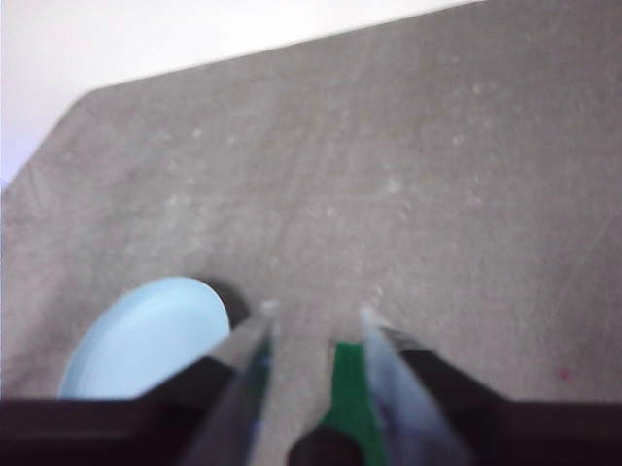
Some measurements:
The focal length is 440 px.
- Please tell me the depth of the plate at (147,335) as seen from the camera.
A) 130.7 centimeters B) 48.2 centimeters C) 29.2 centimeters D) 79.3 centimeters
- B)
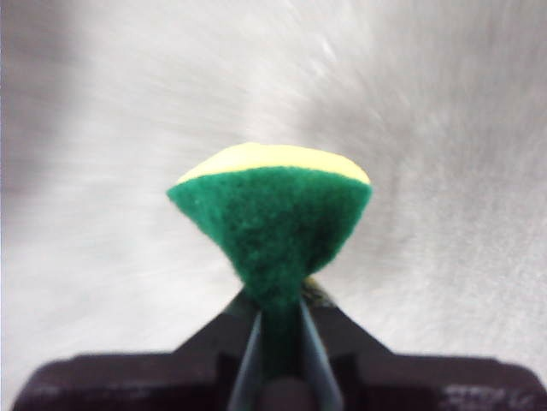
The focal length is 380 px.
- Please tell me the depth of the spot at (280,67) as seen from the camera.
A) 5.9 centimeters B) 11.0 centimeters C) 20.5 centimeters
- C)
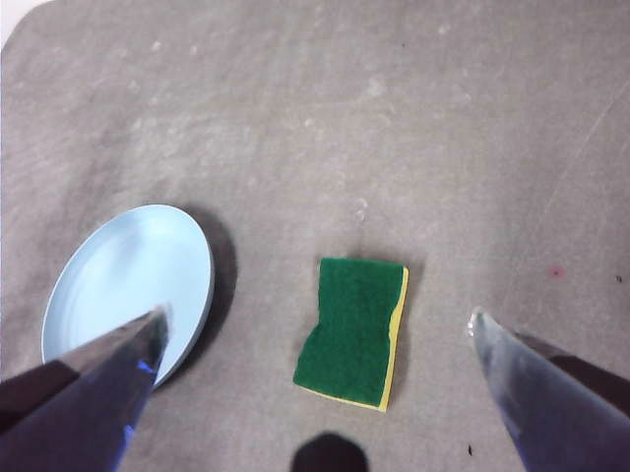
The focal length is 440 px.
- Please tell me the depth of the plate at (129,289) as seen from the camera.
A) 20.2 centimeters B) 45.4 centimeters C) 68.2 centimeters D) 30.3 centimeters
- B)
